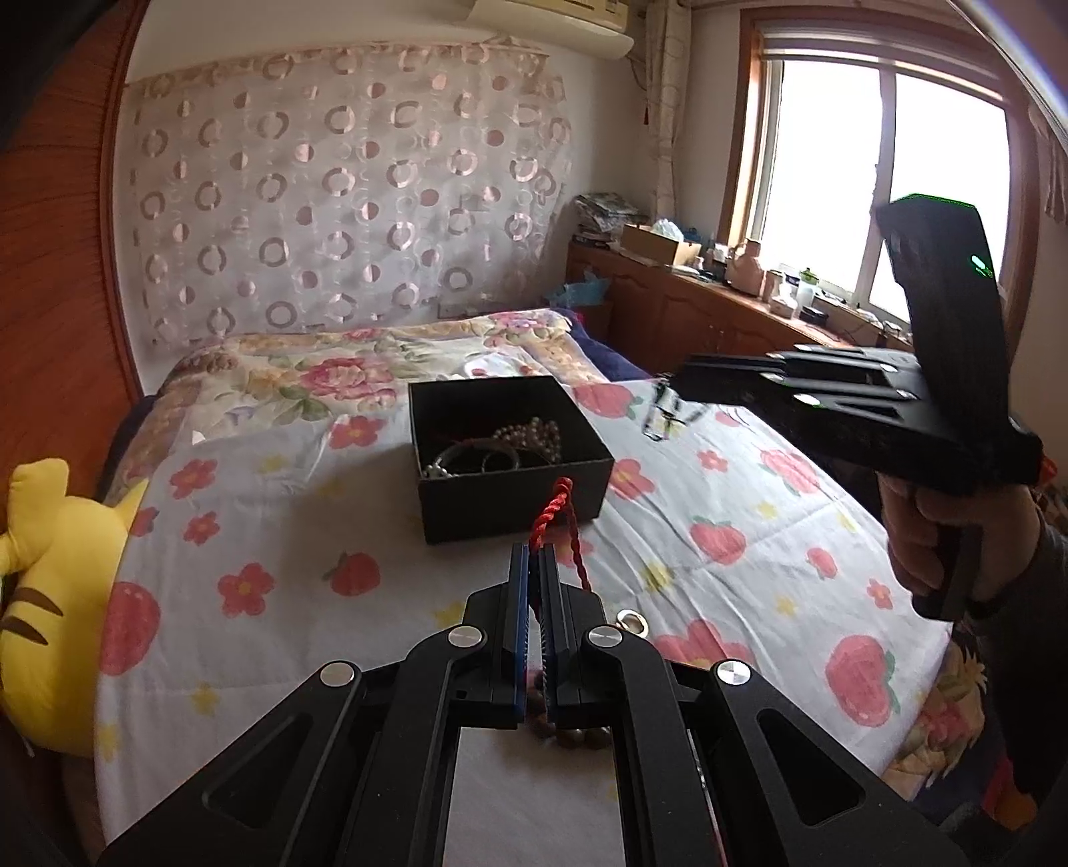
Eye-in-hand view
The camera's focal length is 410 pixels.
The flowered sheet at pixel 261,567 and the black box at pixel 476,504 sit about 0.157 meters from each other.
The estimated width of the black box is 0.146 meters.
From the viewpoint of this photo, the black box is 0.253 meters away.
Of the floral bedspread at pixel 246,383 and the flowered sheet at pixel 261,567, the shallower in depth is the flowered sheet.
